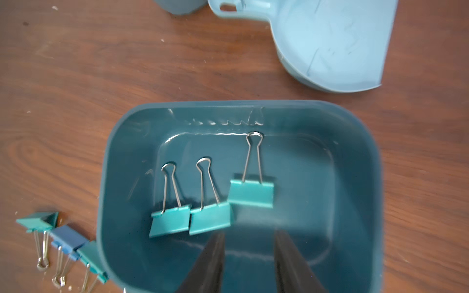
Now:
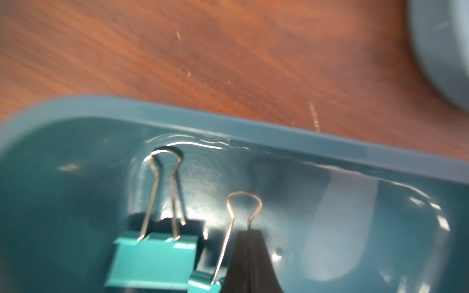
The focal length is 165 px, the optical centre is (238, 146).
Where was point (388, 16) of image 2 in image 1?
[270, 58]
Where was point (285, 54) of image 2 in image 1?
[225, 86]
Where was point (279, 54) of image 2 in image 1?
[222, 86]
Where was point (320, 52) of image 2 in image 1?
[241, 81]
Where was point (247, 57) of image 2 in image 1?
[208, 91]
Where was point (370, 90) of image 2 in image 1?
[270, 92]
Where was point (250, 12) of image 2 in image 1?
[208, 72]
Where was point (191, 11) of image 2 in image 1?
[183, 77]
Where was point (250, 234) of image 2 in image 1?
moved
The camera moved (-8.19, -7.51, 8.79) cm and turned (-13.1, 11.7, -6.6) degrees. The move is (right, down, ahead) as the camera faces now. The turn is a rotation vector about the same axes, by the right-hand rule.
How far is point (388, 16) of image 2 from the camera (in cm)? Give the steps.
In image 1: (270, 58)
Lens distortion: small, but non-square pixels can throw off triangulation
Depth by eye ~ 10.7 cm
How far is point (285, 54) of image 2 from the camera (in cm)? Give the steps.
In image 1: (225, 86)
Lens distortion: small, but non-square pixels can throw off triangulation
Depth by eye ~ 11.1 cm
